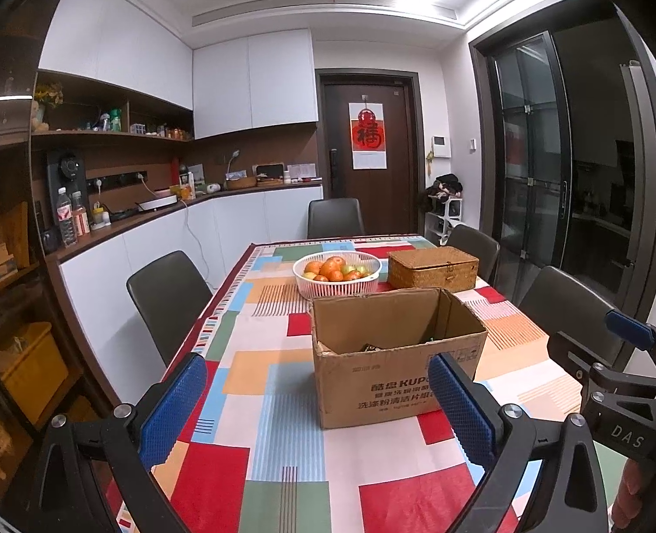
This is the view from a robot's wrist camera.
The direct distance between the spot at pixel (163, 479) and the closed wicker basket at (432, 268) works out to 72.9 cm.
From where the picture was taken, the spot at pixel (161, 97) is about 124.8 cm away.
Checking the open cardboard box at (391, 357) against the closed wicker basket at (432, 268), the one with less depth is the open cardboard box.
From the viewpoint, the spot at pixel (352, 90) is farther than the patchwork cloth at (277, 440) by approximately 183.7 cm.
